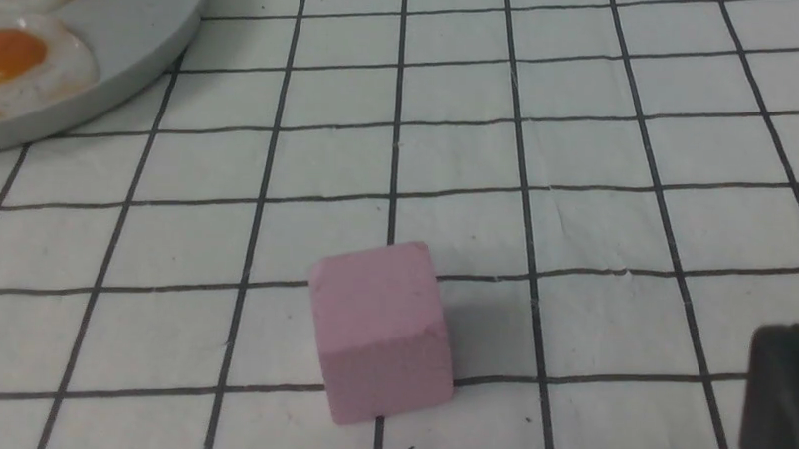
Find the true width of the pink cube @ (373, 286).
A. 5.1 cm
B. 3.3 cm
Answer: B
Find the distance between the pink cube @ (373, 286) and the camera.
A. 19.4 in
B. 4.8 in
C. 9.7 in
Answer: C
